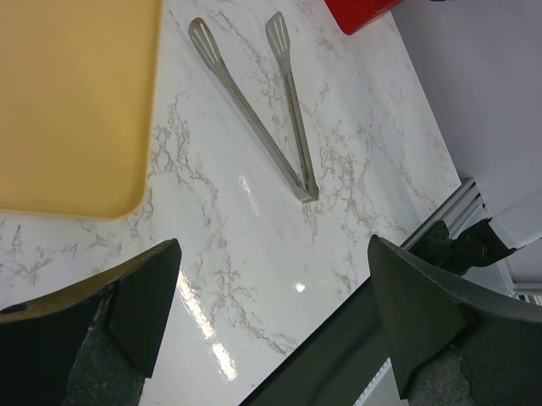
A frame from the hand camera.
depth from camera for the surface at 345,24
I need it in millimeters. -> approx. 587 mm
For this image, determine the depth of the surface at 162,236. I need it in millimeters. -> approx. 353 mm
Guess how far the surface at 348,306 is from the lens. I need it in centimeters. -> approx. 48.4 cm
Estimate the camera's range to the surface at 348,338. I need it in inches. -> approx. 18.5 in
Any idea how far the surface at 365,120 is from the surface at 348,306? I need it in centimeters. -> approx. 32.1 cm
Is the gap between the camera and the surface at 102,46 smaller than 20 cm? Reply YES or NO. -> NO
